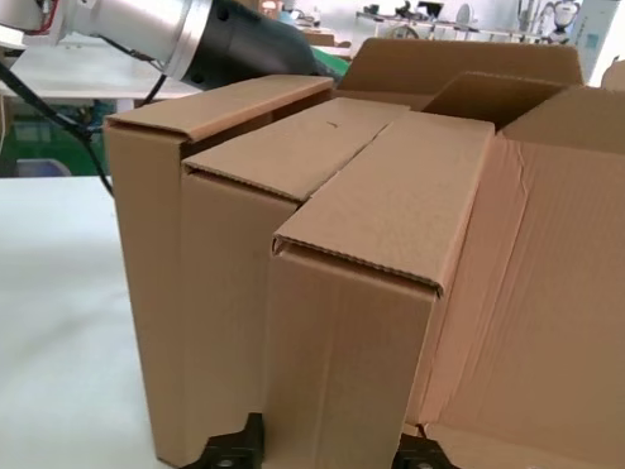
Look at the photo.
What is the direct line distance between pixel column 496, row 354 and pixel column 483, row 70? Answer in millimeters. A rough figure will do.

190 mm

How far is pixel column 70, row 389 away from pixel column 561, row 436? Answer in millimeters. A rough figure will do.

365 mm

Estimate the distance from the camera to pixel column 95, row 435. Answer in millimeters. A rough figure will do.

334 mm

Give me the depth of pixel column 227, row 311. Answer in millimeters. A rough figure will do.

202 mm

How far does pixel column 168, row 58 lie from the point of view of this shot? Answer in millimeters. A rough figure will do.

364 mm

